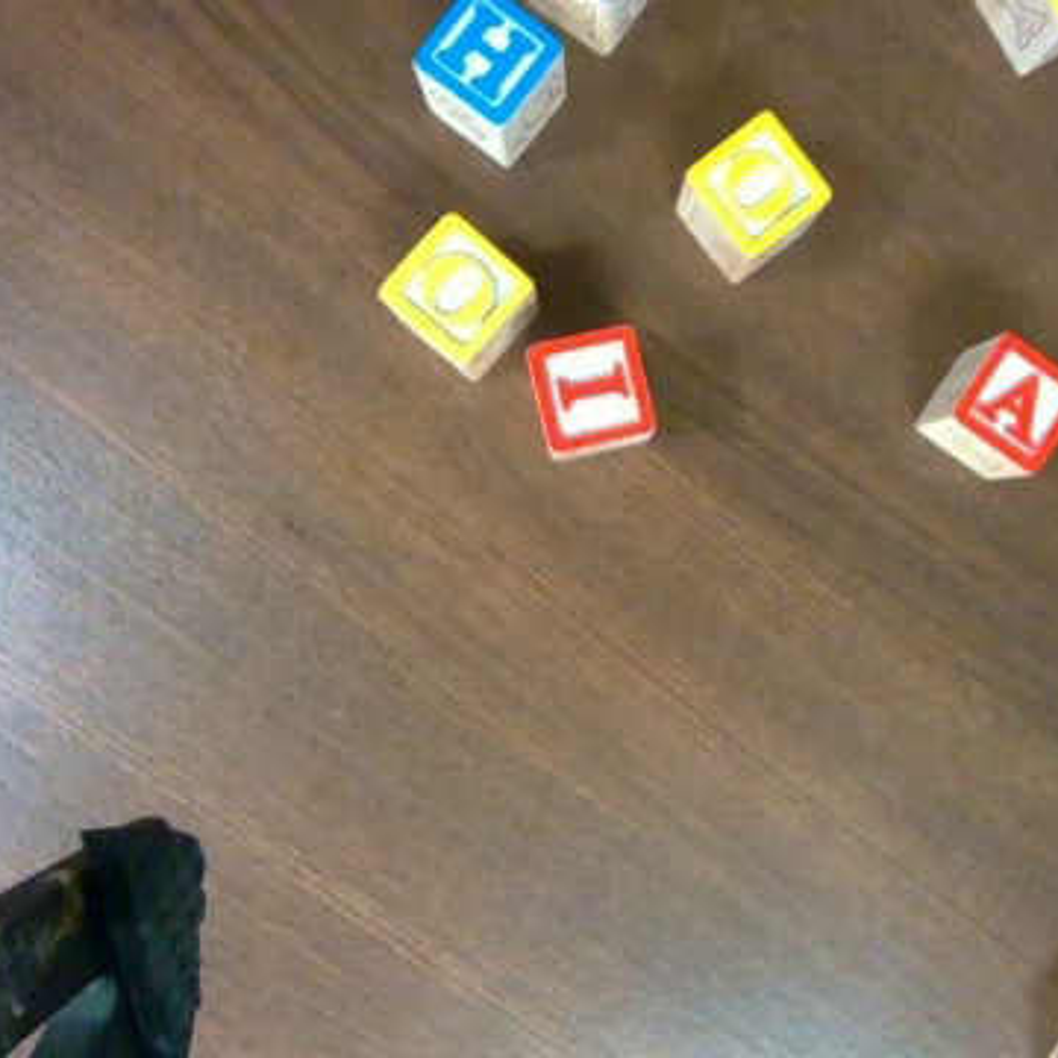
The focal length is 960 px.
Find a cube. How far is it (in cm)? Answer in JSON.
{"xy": [750, 201], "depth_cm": 26.1}
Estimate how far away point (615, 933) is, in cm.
28.9
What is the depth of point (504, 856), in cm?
28.6
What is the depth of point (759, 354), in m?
0.292
